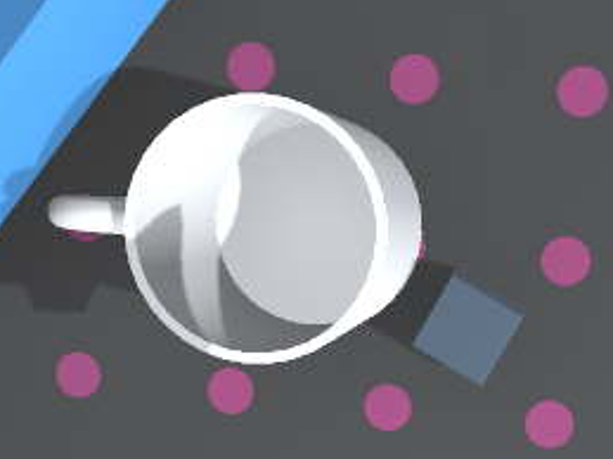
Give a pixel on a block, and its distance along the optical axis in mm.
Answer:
[469, 327], 358 mm

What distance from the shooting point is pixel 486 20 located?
382 mm

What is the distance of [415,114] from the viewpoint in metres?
0.388

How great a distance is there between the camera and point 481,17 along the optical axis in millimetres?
382

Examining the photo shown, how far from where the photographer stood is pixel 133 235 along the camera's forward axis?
325 millimetres

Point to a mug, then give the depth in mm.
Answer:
[261,225], 397 mm

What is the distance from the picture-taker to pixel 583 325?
0.376 metres

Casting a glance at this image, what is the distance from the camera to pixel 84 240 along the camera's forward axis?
416 millimetres
